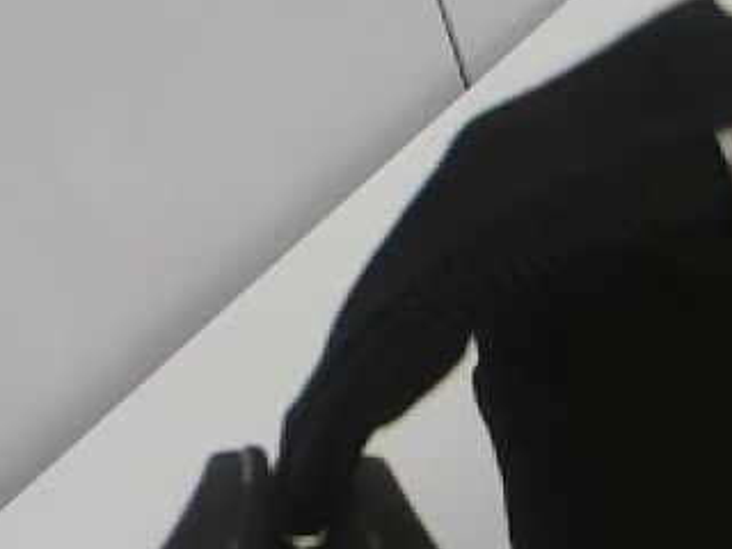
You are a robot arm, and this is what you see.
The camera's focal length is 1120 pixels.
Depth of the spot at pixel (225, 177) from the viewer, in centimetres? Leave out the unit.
51.7
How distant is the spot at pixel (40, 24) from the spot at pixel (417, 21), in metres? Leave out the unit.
0.213
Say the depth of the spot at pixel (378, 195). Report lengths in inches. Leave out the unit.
21.3
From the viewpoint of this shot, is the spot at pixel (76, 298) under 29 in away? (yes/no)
Yes.
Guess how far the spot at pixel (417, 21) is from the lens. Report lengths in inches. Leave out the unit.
22.8
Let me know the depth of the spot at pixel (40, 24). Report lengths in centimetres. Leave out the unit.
43.6
